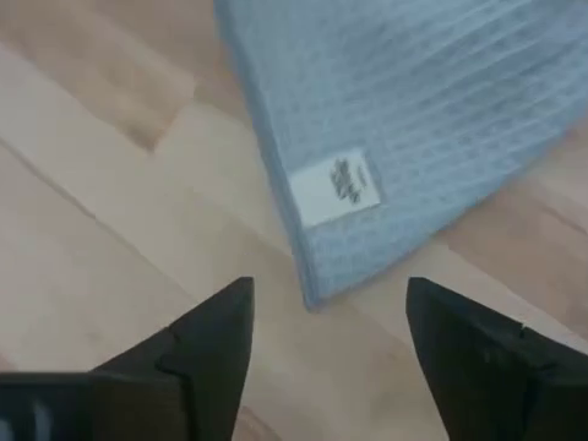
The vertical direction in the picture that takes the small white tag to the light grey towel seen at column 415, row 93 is up.
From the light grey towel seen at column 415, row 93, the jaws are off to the left as seen in the photo.
